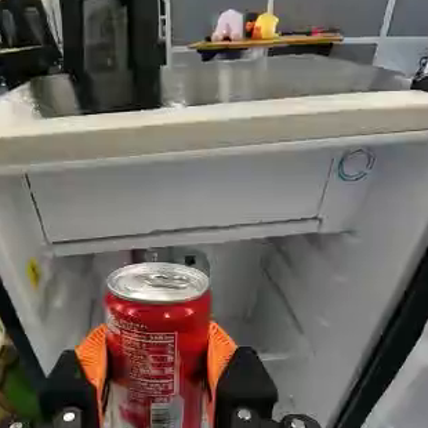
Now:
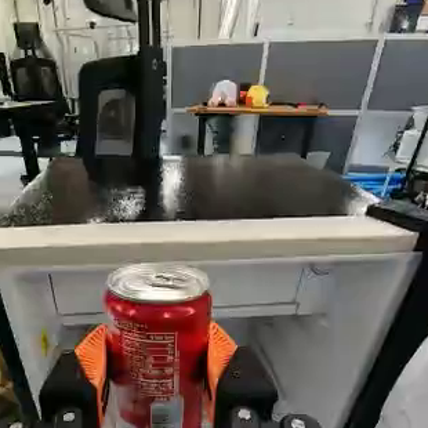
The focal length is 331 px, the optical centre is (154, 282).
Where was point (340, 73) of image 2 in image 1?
out of view
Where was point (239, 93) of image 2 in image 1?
[245, 24]
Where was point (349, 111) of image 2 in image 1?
[368, 38]
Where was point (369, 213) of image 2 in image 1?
[414, 86]
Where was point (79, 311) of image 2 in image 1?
[72, 237]
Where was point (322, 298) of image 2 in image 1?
[350, 211]
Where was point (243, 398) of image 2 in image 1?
on the gripper
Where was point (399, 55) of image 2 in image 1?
out of view
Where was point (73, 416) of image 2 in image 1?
on the gripper
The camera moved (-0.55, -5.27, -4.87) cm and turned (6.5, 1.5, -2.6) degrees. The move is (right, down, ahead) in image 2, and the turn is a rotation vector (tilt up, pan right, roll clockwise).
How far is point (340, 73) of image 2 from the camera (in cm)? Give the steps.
Match in image 1: out of view, so can't triangulate
Depth by eye ≈ 261.8 cm
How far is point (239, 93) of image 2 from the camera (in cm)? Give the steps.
Match in image 1: (245, 24)
Lens distortion: small
With the camera's turn undone = (245, 24) rotated by (-6.5, -1.5, 2.6) degrees = (239, 85)
Parallax in y = 85 − 93 = -8 px, too small to triangulate
Depth by eye ≈ 283.8 cm
